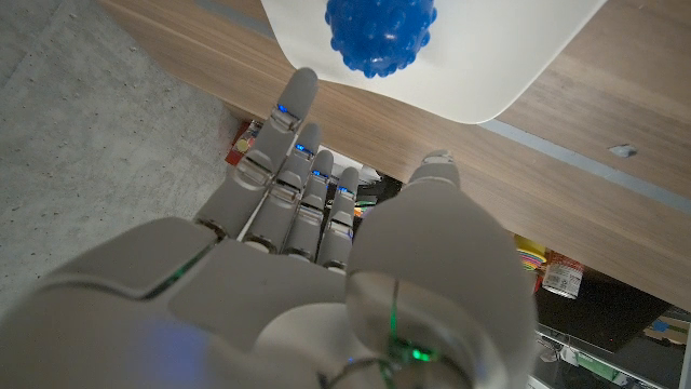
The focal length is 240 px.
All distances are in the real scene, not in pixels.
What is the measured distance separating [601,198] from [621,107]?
0.148 m

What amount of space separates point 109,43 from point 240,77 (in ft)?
0.756

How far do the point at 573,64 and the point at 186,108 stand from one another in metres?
0.702

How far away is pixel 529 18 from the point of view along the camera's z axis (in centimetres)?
12.6

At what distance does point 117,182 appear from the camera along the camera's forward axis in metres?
0.497

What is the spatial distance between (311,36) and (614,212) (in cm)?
37.8

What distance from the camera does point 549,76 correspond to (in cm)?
16.9

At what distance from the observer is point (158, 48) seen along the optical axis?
1.315ft

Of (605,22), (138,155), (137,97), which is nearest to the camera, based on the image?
(605,22)

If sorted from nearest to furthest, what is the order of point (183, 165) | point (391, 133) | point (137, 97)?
point (391, 133), point (137, 97), point (183, 165)

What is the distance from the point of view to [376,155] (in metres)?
0.419

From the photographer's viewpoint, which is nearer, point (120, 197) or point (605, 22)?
point (605, 22)

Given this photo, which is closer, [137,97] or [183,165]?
[137,97]

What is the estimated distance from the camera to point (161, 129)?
0.547m

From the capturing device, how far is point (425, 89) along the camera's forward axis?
0.202 meters

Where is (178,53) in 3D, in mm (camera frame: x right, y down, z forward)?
(-262, -219, 387)

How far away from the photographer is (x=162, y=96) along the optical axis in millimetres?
518

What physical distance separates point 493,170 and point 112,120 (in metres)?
0.640

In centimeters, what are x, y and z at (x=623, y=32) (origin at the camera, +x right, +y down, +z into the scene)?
(15.5, -8.5, 13.1)

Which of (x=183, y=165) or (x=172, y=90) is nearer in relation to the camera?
(x=172, y=90)

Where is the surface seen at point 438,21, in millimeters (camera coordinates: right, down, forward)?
(60, -102, 147)

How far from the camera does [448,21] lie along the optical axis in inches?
5.71

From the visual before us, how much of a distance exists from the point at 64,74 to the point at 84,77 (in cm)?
2.6
